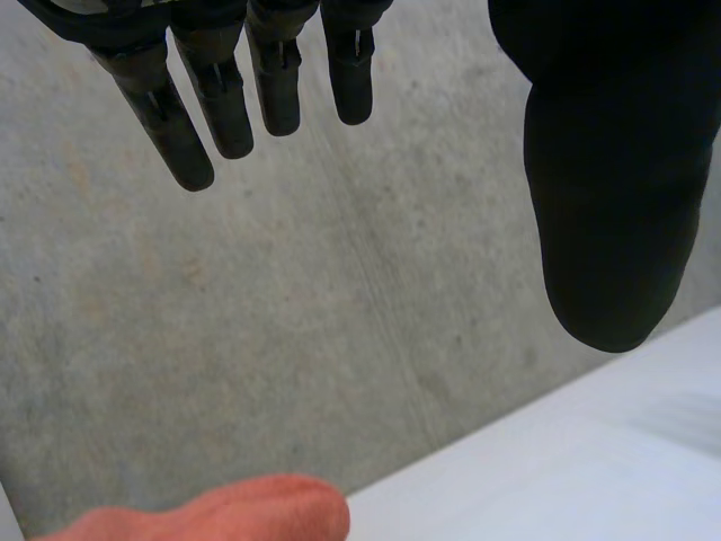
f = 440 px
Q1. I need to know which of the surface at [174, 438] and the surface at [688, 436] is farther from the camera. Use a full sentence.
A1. Given the surface at [174, 438] and the surface at [688, 436], the farther one from the lens is the surface at [174, 438].

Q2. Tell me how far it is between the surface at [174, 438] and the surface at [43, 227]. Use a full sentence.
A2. The segment joining the surface at [174, 438] and the surface at [43, 227] has a length of 0.349 meters.

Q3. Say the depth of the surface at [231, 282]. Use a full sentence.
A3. The photo places the surface at [231, 282] at a depth of 0.660 meters.

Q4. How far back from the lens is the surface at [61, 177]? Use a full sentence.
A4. The surface at [61, 177] appears at a camera distance of 0.616 meters.

